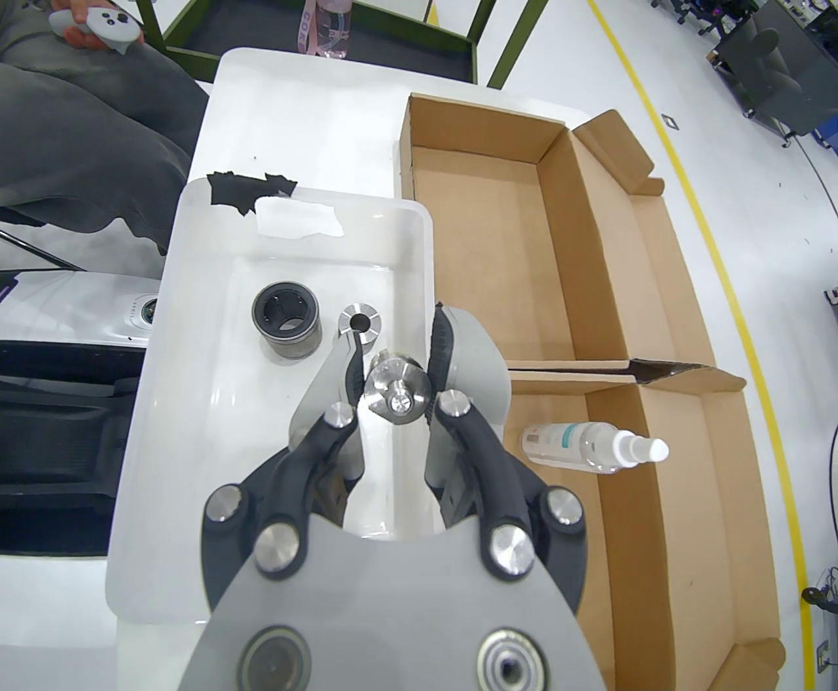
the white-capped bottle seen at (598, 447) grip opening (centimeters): 3.8
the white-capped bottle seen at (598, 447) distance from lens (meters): 0.231
